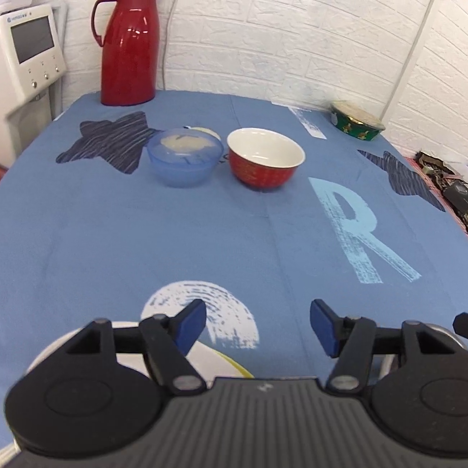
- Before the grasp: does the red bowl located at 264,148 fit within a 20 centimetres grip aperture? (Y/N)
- Y
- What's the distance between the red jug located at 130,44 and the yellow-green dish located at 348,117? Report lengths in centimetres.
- 54.5 centimetres
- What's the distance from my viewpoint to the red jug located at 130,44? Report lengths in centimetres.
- 39.5 centimetres
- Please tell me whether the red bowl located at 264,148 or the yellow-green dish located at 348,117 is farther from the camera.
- The yellow-green dish
